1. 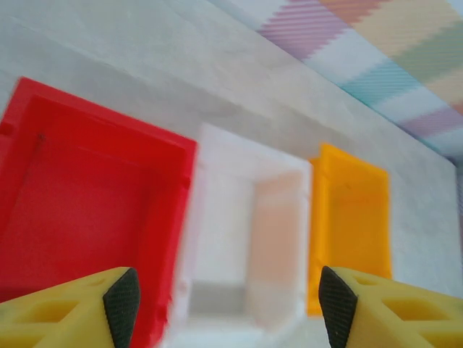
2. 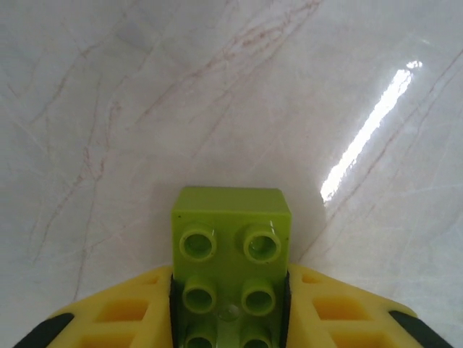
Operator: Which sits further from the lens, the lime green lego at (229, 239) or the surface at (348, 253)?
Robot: As for the surface at (348, 253) and the lime green lego at (229, 239), the farther away is the surface at (348, 253).
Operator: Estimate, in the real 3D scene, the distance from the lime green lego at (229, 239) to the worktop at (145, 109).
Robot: The real-world distance between the lime green lego at (229, 239) and the worktop at (145, 109) is approximately 4.6 cm.
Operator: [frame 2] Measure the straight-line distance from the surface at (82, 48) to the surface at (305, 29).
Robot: The surface at (305, 29) lies at a distance from the surface at (82, 48) of about 6.4 cm.
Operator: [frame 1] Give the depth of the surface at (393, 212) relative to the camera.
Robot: The camera is separated from the surface at (393, 212) by 47.9 cm.
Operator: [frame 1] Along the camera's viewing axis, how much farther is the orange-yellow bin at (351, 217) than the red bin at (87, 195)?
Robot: The distance from the camera to the orange-yellow bin at (351, 217) exceeds that to the red bin at (87, 195) by 12.7 cm.
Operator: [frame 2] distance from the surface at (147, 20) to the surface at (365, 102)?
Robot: Going straight from the surface at (147, 20) to the surface at (365, 102) covers 6.6 cm.
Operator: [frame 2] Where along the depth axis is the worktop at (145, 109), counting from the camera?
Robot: In camera coordinates, the worktop at (145, 109) has a depth of 8.5 cm.
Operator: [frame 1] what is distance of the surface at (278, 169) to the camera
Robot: The distance between the lens and the surface at (278, 169) is 28.0 cm.
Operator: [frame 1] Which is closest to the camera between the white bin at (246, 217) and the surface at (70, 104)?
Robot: From the camera's viewpoint, the closer of the white bin at (246, 217) and the surface at (70, 104) is the surface at (70, 104).
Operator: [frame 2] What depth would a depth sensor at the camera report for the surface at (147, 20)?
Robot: The distance between the lens and the surface at (147, 20) is 7.8 cm.
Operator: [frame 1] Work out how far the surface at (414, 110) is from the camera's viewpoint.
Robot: Looking through the camera, the surface at (414, 110) is about 50.8 cm away.
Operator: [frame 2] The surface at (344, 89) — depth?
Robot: The surface at (344, 89) appears at a camera distance of 8.1 cm.
